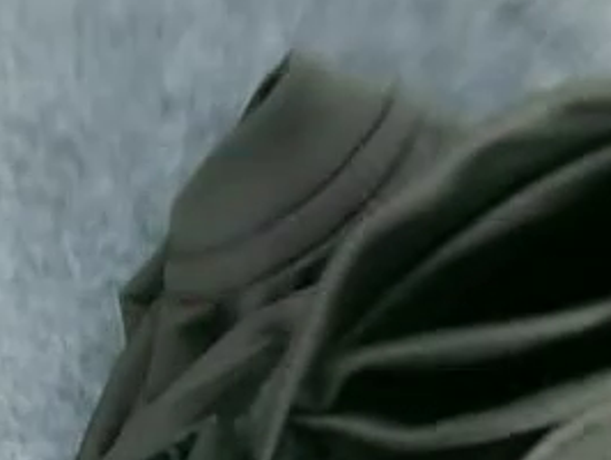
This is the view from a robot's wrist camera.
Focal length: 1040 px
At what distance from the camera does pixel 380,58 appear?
22.9 centimeters
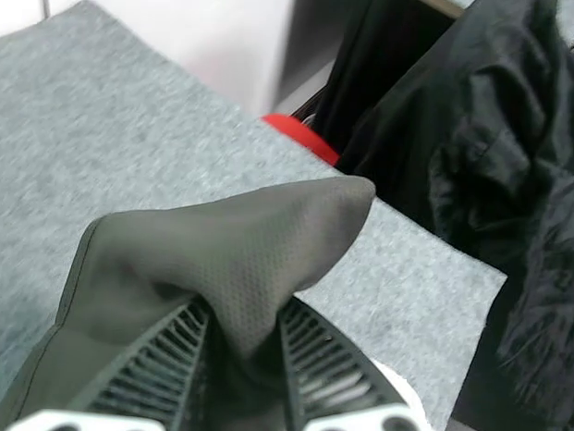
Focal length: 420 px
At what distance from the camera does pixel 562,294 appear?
43.0 centimeters
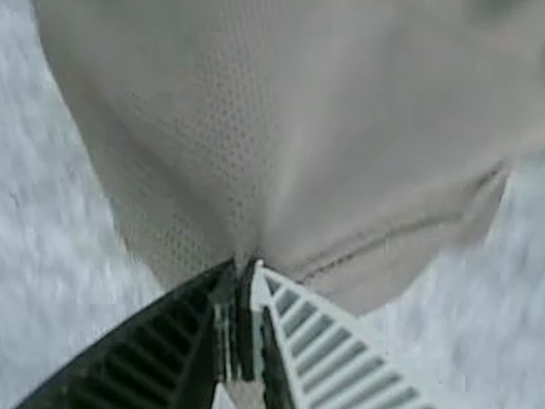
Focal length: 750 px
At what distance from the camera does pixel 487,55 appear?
21.3 centimeters
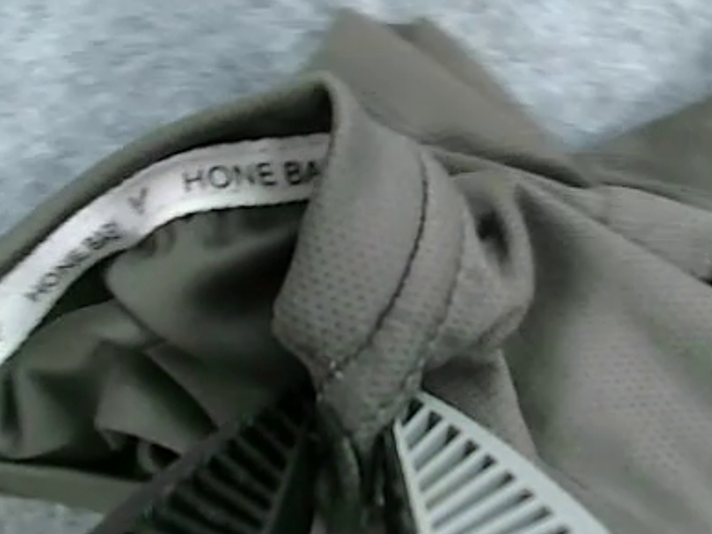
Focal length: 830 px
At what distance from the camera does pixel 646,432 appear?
14.7 centimeters
